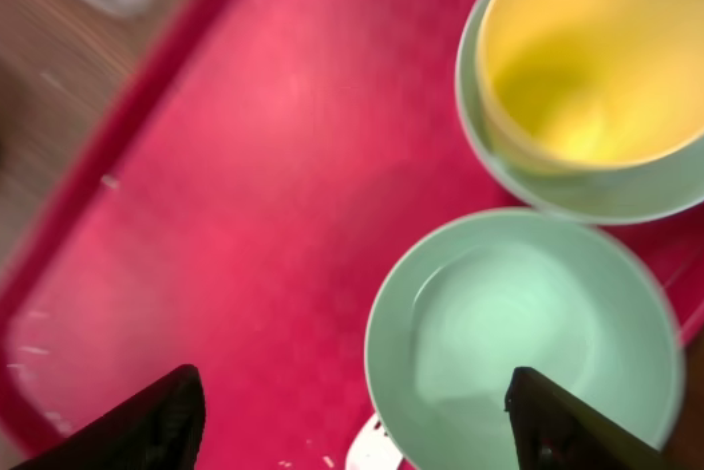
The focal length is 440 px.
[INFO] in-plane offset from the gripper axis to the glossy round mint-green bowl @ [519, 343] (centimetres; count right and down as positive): (8, 7)
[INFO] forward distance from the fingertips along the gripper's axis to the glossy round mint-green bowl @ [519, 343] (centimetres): 10
